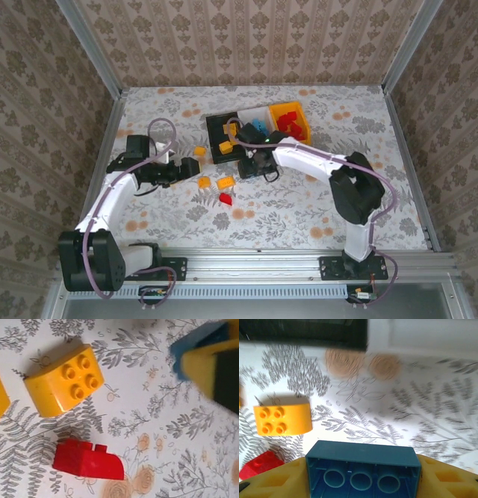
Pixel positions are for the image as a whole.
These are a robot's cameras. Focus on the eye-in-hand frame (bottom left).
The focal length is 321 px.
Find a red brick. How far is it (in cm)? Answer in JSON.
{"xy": [87, 459], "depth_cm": 22.6}
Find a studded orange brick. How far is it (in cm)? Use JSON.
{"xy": [66, 380], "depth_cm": 22.6}
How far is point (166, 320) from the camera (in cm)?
34.1
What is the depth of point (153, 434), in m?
0.329
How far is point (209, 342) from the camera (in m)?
0.253
